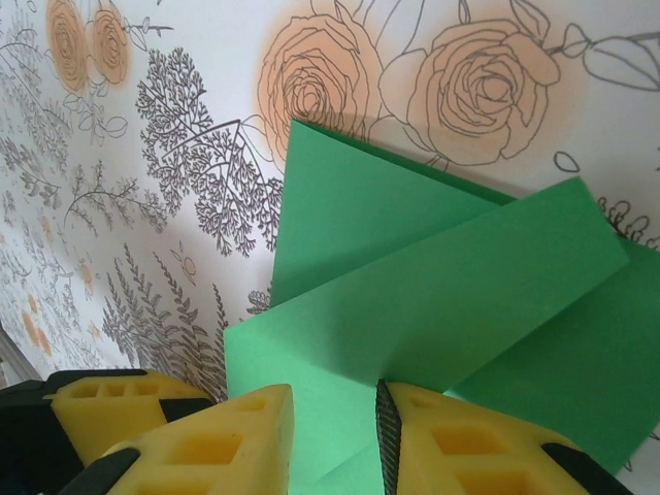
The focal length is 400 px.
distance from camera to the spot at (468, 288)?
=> 0.073 m.
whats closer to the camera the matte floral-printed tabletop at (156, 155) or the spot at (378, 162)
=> The spot at (378, 162).
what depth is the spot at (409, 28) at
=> 0.080 m.
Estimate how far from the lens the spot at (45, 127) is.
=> 0.221 m.
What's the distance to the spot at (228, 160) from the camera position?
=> 0.127 m.
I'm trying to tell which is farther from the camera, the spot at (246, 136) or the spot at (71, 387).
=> The spot at (71, 387).
